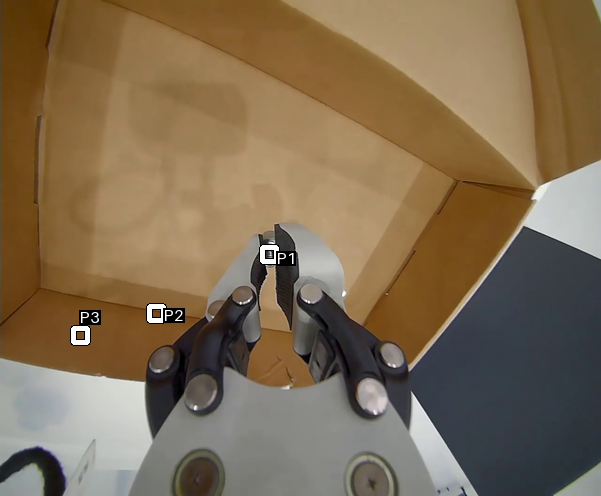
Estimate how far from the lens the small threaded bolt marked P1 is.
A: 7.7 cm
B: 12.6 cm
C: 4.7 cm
B
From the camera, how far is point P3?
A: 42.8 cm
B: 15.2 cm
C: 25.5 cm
B
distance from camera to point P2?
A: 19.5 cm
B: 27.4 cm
A
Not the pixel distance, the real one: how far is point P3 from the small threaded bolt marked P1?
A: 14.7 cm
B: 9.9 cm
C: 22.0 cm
A
